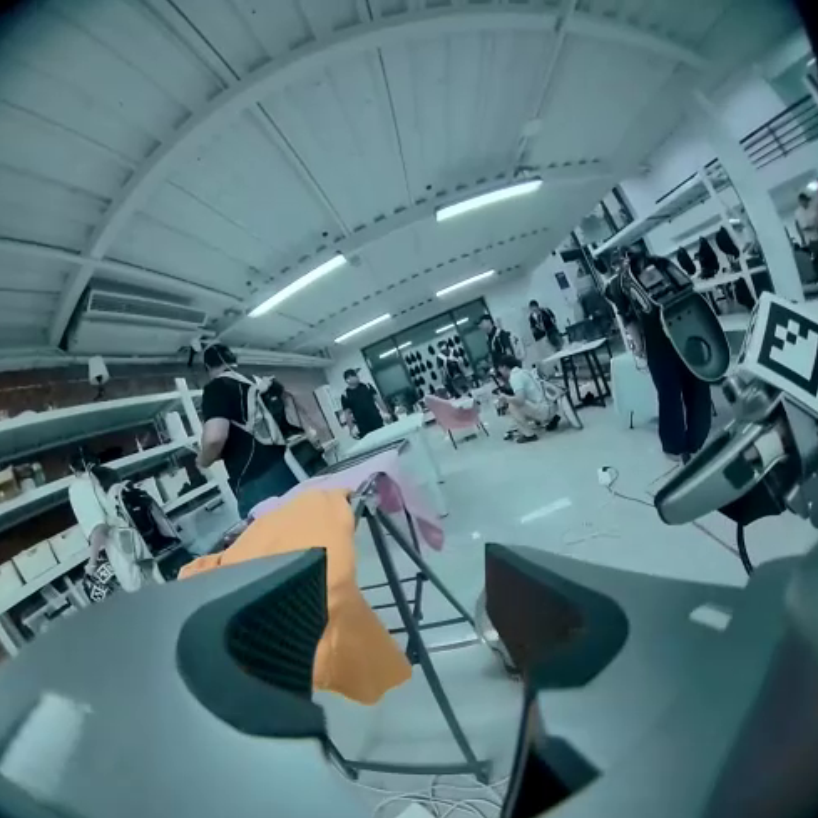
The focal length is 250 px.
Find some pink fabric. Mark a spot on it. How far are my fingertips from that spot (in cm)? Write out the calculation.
Where the fingertips would meet: pixel (427, 541), depth ≈ 11.0 cm
Pink fabric: pixel (454, 417), depth ≈ 351.8 cm
Forward = object depth - fingertip depth = 351.8 - 11.0 = 340.8 cm
Right of the fingertips ≈ 61.0 cm
Down from the fingertips ≈ -16.6 cm
Distance = √(forward² + right² + down²) = √(340.8² + 61.0² + (-16.6)²) = 346.6 cm
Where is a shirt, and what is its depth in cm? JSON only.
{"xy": [246, 459], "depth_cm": 119.2}
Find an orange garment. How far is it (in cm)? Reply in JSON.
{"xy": [357, 646], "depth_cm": 22.8}
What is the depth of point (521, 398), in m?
2.586
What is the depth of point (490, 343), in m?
3.466
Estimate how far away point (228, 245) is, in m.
1.667
